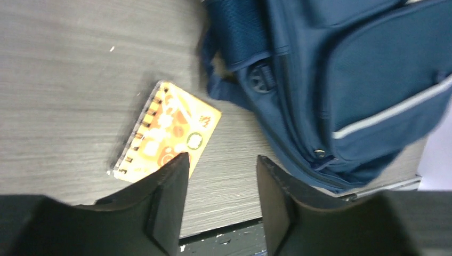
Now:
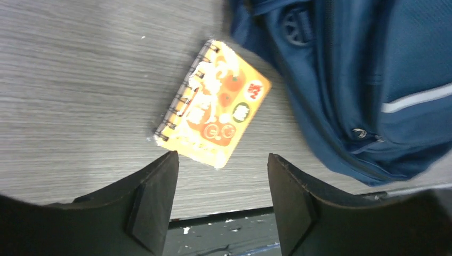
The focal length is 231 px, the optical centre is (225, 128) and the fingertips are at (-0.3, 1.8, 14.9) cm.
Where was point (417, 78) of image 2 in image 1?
[355, 111]
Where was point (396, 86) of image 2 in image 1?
[341, 119]
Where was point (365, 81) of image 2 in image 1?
[318, 115]
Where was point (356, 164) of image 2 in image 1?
[320, 178]
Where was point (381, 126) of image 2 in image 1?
[335, 149]
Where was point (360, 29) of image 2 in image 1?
[309, 77]
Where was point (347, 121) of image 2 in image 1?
[310, 145]
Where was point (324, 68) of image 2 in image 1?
[287, 107]
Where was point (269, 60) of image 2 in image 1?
[245, 105]
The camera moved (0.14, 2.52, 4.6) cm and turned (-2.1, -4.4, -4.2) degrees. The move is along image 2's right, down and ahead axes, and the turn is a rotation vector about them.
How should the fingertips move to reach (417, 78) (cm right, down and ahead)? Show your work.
Same point in image 1: (355, 111)
Lens distortion: small
With the camera's turn undone = (355, 111) rotated by (2.1, 4.4, 4.2) degrees = (381, 112)
Parallax in x = 381 − 417 = -36 px
Pixels from centre = 381 − 225 = 156 px
Depth = (focal length × move right − pixels from centre × move ahead) / parallax = (231 × 0.14 − 156 × 4.6) / (-36) = (32.34 − 717.6) / (-36) = -685.26 / (-36) = 19.0 cm
Right of the camera ≈ 16.0 cm
Down from the camera ≈ -4.2 cm
Offset = (right, down, depth) − fingertips = (16.0, -4.2, 19.0) − (-0.3, 1.8, 14.9) = (16.3, -6.0, 4.1) cm
Would closing now pinch that exact spot? no
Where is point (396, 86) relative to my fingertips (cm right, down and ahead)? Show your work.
Same point in image 1: (341, 119)
Lens distortion: small
With the camera's turn undone = (341, 119) rotated by (2.1, 4.4, 4.2) degrees = (365, 120)
Parallax in y = 120 − 86 = 34 px
Pixels from centre = 120 − 128 = -8 px
Depth = (focal length × move down − pixels from centre × move ahead) / parallax = (231 × 2.52 − (-8) × 4.6) / 34 = (582.12 − (-36.8)) / 34 = 618.92 / 34 = 18.2 cm
Right of the camera ≈ 13.7 cm
Down from the camera ≈ -3.3 cm
Offset = (right, down, depth) − fingertips = (13.7, -3.3, 18.2) − (-0.3, 1.8, 14.9) = (14.0, -5.1, 3.3) cm
Would closing now pinch that exact spot? no
